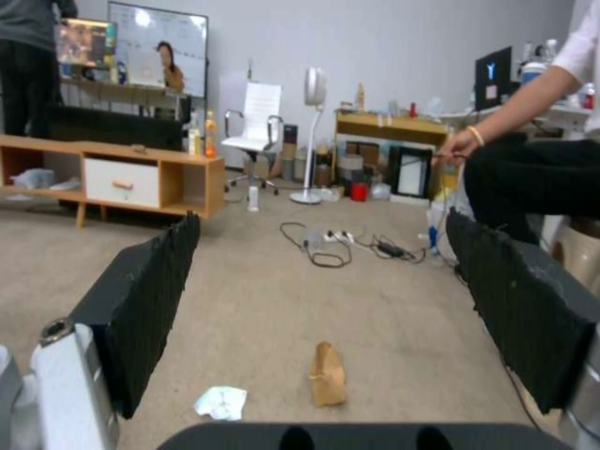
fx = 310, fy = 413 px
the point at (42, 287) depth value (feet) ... 4.0
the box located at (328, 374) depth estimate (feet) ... 2.9
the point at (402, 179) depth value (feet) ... 12.1
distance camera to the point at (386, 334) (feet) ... 3.9
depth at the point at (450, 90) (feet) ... 14.3
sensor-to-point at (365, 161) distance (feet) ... 13.8
